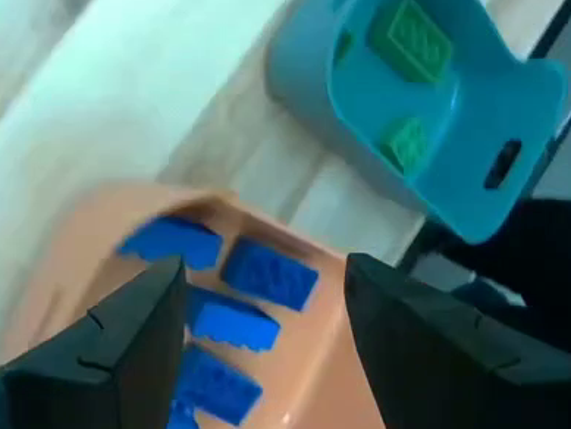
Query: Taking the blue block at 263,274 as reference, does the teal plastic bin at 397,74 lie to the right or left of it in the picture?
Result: right
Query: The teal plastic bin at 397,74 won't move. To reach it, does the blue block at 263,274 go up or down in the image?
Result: up
